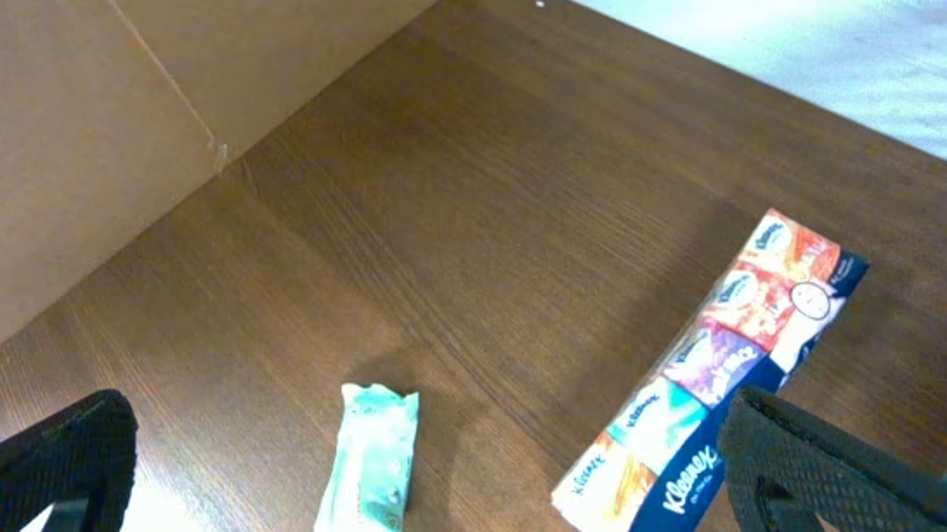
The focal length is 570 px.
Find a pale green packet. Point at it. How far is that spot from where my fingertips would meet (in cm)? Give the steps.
Where the fingertips would meet: at (444, 420), depth ~ 9.5 cm
Pale green packet: at (363, 506), depth ~ 36.5 cm
Forward = object depth - fingertip depth = 36.5 - 9.5 = 27.0 cm
Right of the fingertips ~ -5.6 cm
Down from the fingertips ~ 15.2 cm
Total distance = sqrt(forward**2 + right**2 + down**2) = sqrt(27.0**2 + (-5.6)**2 + 15.2**2) = 31.5 cm
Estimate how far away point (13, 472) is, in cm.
6.6
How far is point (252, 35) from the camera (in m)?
0.545
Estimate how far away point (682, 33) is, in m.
0.593
